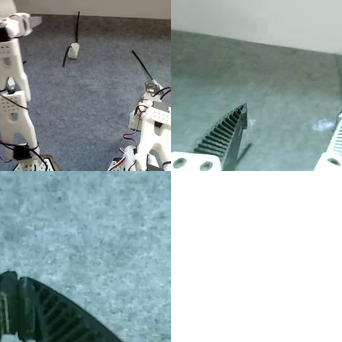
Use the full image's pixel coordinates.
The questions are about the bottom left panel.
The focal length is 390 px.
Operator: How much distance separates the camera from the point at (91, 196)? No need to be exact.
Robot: Approximately 12 cm.
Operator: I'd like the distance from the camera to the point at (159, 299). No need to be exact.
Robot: Around 15 cm.
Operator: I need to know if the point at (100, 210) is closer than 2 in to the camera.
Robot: no
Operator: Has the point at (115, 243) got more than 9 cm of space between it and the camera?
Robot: yes
